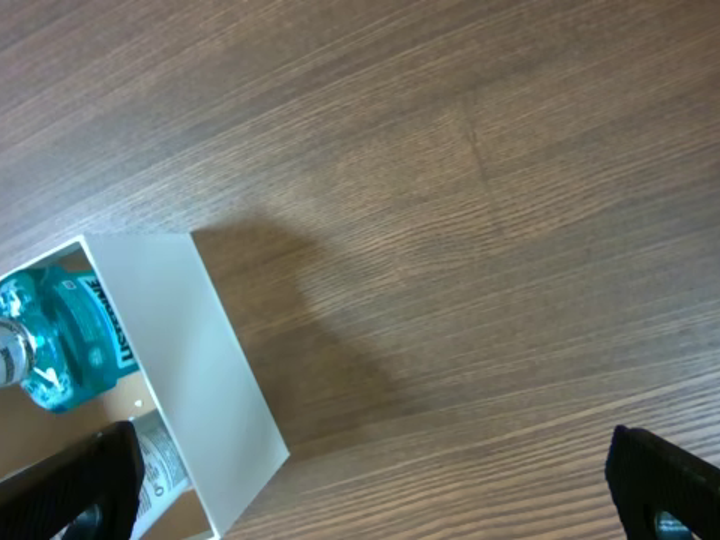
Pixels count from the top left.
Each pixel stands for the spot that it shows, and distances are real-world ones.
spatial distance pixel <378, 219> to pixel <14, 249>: 30.7 cm.
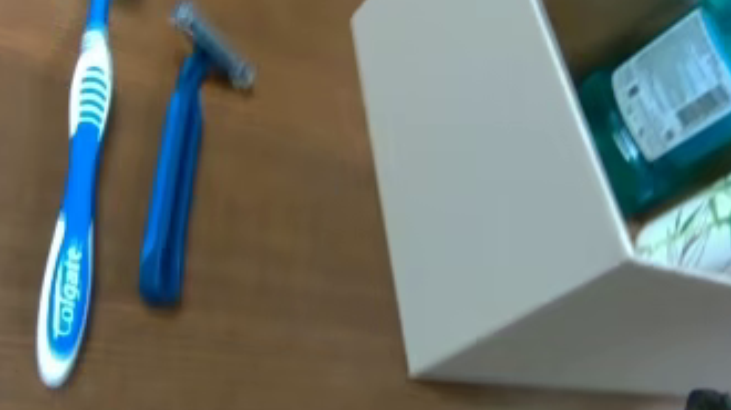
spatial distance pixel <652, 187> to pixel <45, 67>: 29.5 cm.
